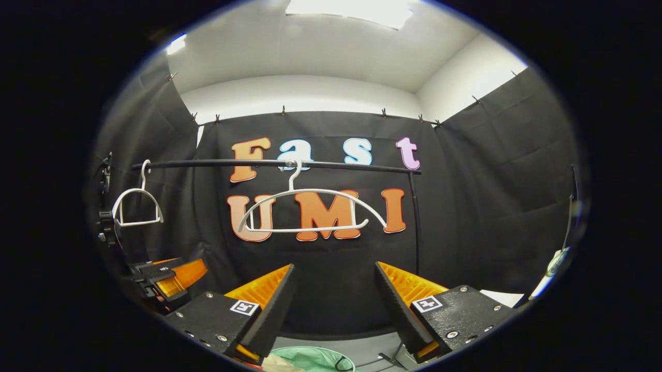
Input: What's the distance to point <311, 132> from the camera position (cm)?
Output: 111 cm.
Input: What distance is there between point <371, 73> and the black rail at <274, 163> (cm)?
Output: 256 cm.
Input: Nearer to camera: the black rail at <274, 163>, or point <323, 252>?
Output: The black rail at <274, 163>.
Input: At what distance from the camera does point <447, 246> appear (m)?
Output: 0.97 m.
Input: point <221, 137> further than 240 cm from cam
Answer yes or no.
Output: No.
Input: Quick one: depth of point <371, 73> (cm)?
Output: 188 cm.
